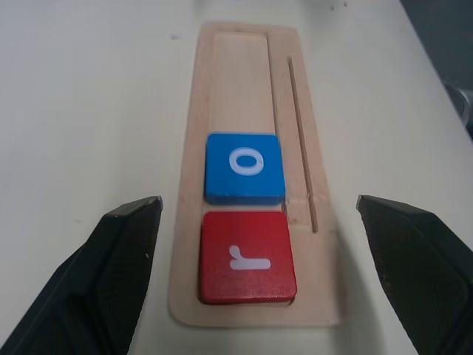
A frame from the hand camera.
If your eyes travel up the frame, which of the blue block seen at (244,164) or the red tile seen at (259,273) is the final one they meet? Answer in JSON.
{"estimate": "the blue block"}
Would making a life-size cutout of the blue block seen at (244,164) as large as the long pale wooden tray seen at (250,86) really is require scaling it down? Answer in JSON.
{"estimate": "no"}
Which of the blue block seen at (244,164) or the long pale wooden tray seen at (250,86) would be the wrong answer to 'which is smaller in real life?'
Answer in JSON.
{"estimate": "the long pale wooden tray"}
